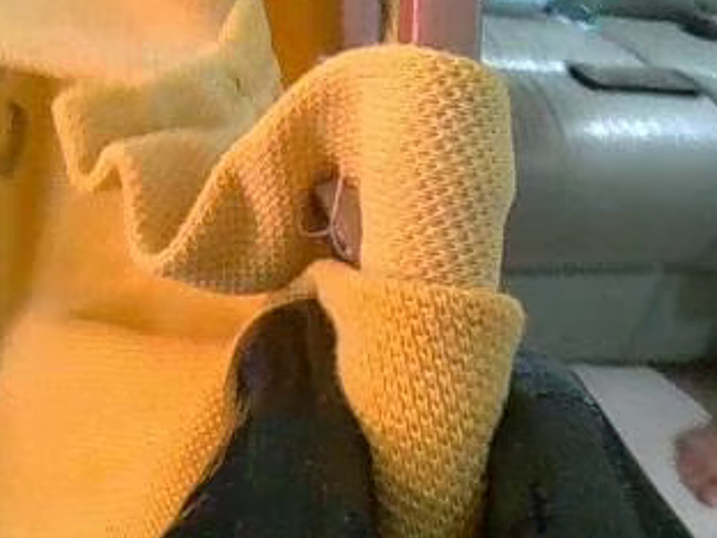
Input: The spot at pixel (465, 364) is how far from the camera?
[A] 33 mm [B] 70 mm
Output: B
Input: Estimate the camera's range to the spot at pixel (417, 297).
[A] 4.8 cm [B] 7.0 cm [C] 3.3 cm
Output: B
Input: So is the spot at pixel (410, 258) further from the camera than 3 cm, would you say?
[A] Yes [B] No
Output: A
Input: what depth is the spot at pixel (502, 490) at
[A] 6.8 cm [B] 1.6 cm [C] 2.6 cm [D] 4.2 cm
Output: A
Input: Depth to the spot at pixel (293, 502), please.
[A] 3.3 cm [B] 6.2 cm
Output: B
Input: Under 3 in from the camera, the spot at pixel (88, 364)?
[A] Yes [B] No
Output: B
